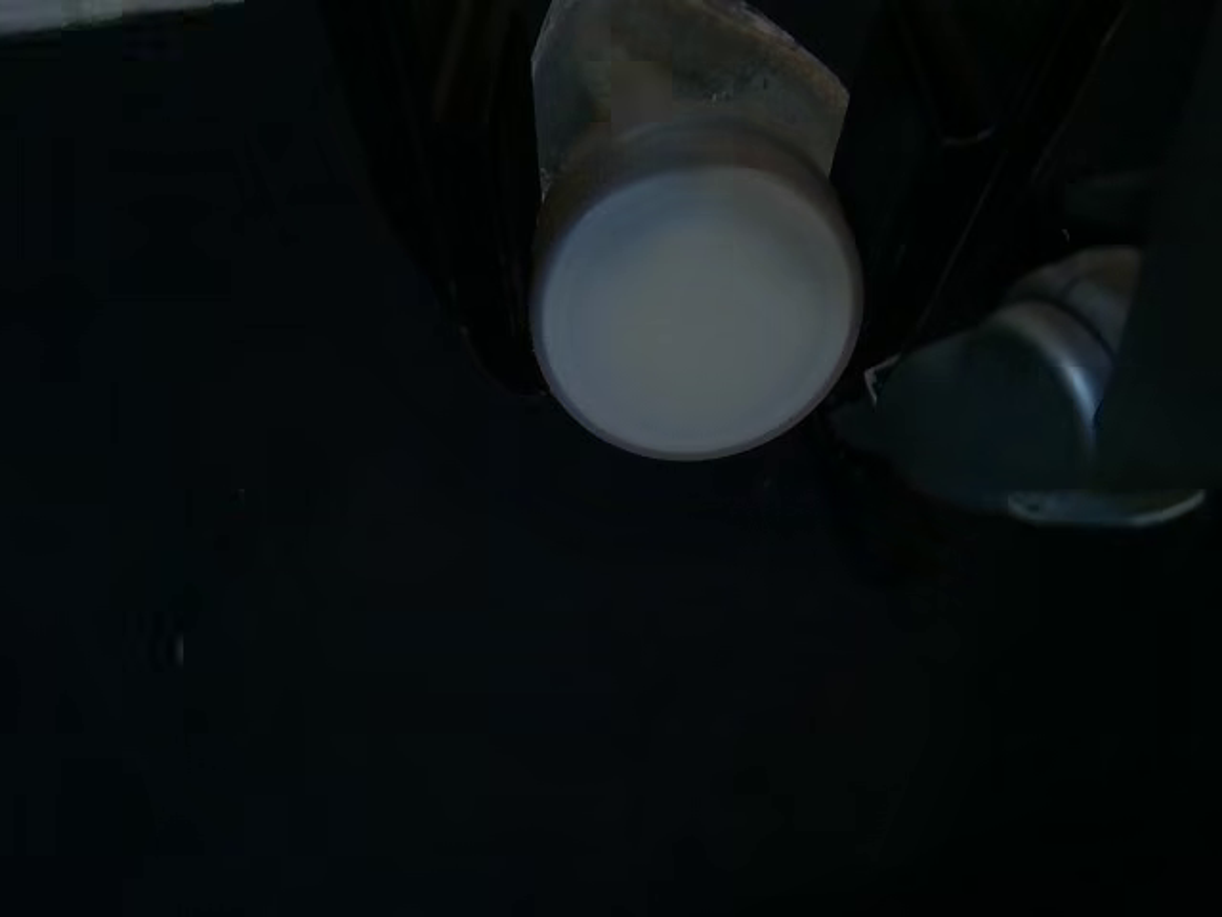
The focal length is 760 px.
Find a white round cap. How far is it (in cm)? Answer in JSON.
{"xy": [697, 300], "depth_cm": 7.9}
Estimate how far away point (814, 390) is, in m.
0.085
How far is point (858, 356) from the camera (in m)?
0.087
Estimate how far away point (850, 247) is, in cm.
7.8
